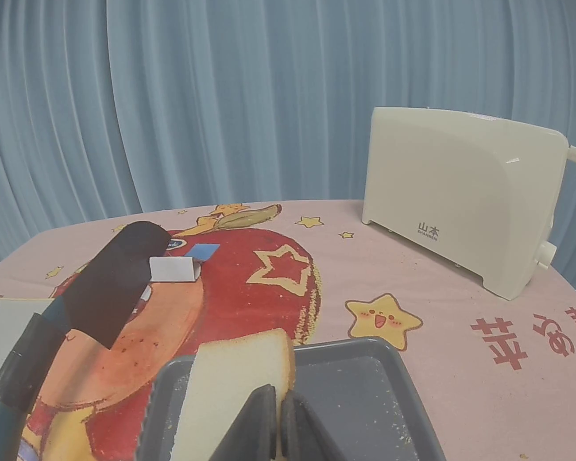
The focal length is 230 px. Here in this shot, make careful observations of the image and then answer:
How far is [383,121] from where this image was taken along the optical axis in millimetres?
262

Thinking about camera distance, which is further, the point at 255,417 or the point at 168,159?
the point at 168,159

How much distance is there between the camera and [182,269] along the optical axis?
0.224 m

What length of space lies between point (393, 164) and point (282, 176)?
683 millimetres

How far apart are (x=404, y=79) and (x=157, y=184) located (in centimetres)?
109.3

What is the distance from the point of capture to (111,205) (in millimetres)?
992

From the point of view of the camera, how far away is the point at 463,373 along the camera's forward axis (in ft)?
0.374

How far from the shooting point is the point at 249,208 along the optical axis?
42.1 cm

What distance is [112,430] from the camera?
0.284 ft

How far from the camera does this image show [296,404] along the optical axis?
0.224 ft

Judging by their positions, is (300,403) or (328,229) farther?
(328,229)

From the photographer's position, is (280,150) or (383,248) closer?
(383,248)

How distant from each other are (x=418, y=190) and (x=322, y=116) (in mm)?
688

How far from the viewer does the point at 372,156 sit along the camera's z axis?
29.2 cm

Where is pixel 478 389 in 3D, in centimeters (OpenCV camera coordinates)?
(12.8, 9.7, 10.1)

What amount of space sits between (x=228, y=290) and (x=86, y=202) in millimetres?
1330

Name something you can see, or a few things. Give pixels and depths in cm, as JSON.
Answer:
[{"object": "dark tray", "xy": [386, 413], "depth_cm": 9.7}, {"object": "tilted bread slice", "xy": [224, 403], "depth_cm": 7.9}]

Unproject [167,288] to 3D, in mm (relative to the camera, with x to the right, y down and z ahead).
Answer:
(-128, 59, 220)
